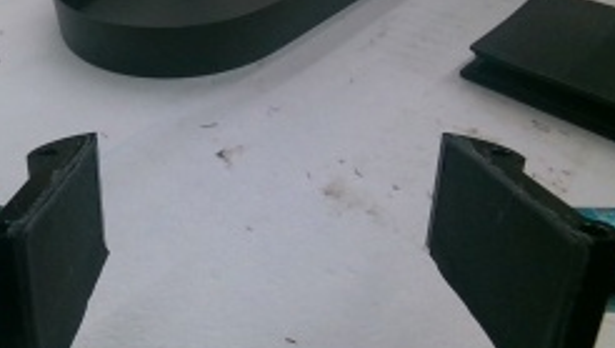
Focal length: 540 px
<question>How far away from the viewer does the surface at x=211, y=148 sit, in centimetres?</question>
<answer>About 24.0 cm.</answer>
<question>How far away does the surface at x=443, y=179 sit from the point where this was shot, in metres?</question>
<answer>I'd say 0.123 m.</answer>
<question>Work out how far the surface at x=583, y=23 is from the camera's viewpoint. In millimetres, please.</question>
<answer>Roughly 299 mm from the viewpoint.</answer>
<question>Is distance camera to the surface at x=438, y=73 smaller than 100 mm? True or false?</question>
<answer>False.</answer>
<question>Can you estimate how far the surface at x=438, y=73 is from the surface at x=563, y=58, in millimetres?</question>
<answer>55 mm</answer>
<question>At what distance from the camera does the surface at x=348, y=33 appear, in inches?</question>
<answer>I'd say 12.6 in.</answer>
